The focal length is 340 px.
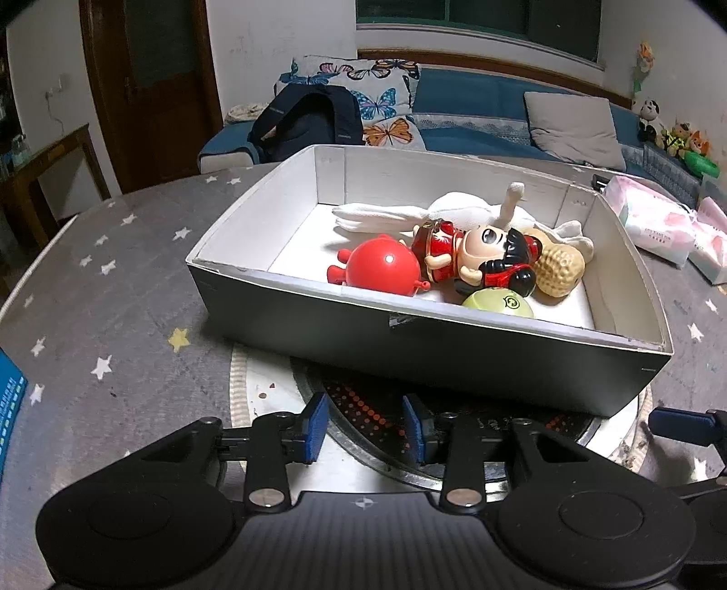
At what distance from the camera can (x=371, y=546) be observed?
0.163 feet

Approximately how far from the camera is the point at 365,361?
0.19m

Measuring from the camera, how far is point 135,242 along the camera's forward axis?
33.2 centimetres

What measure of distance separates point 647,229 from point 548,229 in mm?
164

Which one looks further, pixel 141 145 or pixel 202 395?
pixel 141 145

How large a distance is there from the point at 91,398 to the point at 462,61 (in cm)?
230.2

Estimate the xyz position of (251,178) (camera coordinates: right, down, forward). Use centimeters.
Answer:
(-16.0, -20.0, 42.5)

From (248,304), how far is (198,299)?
0.347 ft

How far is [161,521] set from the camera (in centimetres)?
4.7

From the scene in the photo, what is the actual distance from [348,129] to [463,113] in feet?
2.86

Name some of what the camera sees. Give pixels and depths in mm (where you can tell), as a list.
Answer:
- red round toy (380, 268): 205 mm
- dark backpack (305, 120): 1024 mm
- tan peanut toy (557, 270): 216 mm
- grey star-print cloth (105, 318): 247 mm
- white plush (436, 211): 251 mm
- pale green ball (498, 305)

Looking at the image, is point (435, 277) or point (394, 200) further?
point (394, 200)

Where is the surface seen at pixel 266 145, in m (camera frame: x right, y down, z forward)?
(-0.351, -0.620, 1.043)

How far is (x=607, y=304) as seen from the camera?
0.685ft

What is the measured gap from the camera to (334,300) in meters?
0.15

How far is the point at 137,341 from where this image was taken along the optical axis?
0.746 ft

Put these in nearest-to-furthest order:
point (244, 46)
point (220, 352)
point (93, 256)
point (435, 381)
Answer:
point (435, 381), point (220, 352), point (93, 256), point (244, 46)

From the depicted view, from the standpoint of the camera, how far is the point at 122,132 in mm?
1530
